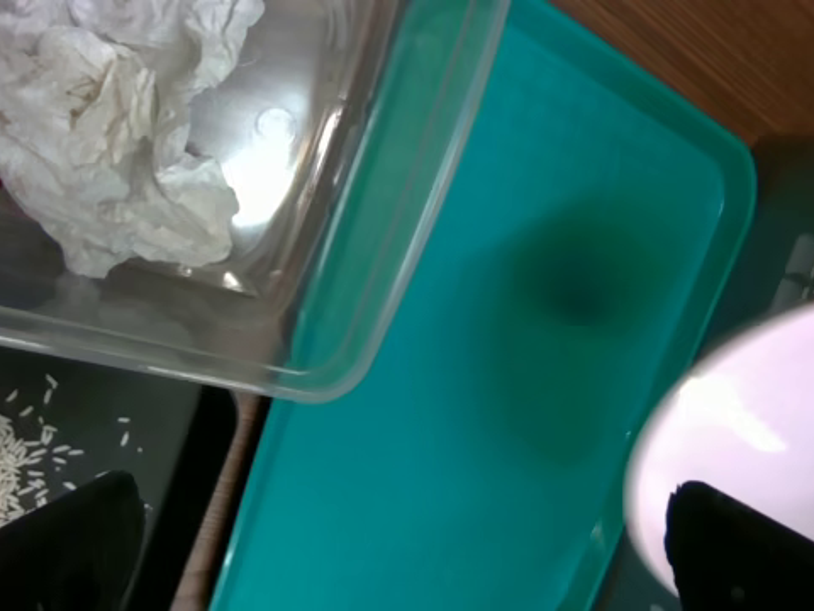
[INFO] the white tissue located at (87, 70) observed depth: 17.6 centimeters
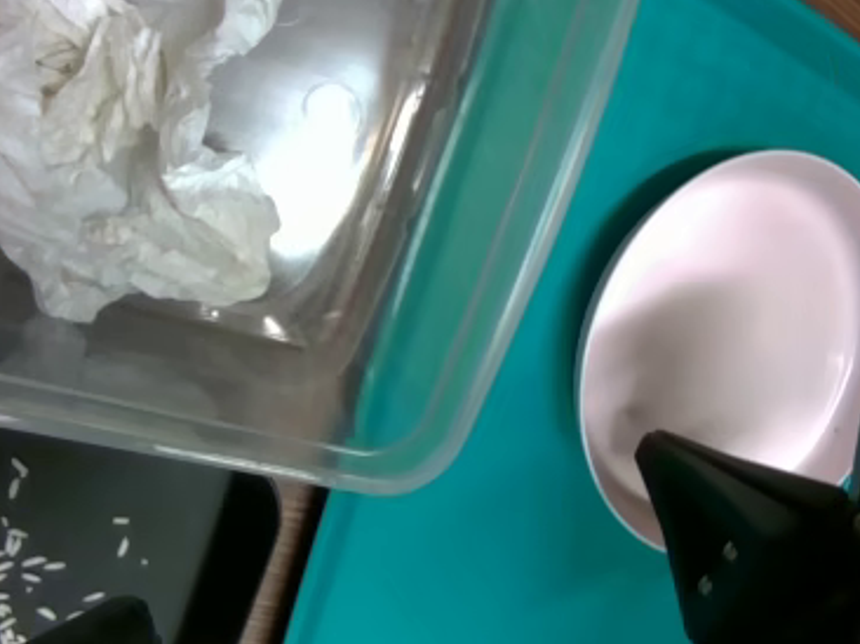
[INFO] the pale pink plate located at (746, 318) observed depth: 35.5 centimeters
